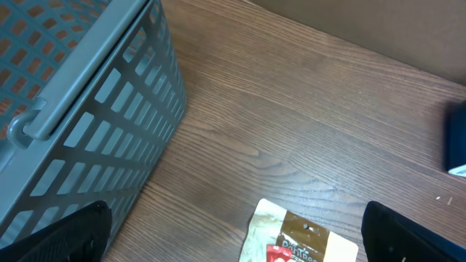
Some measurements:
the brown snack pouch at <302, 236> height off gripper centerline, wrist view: Down 21.6 centimetres.
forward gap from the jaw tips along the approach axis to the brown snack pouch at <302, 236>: 16.9 centimetres.
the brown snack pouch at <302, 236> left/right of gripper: Right.
